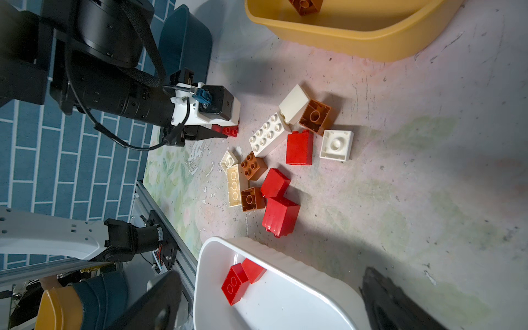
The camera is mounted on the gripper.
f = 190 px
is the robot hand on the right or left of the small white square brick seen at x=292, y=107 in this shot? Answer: Left.
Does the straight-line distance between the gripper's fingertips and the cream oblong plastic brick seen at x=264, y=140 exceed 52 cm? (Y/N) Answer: N.
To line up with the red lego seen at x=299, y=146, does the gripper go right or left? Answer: Right.
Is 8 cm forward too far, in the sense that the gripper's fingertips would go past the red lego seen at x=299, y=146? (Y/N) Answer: N.
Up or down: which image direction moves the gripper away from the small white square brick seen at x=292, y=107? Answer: Down.
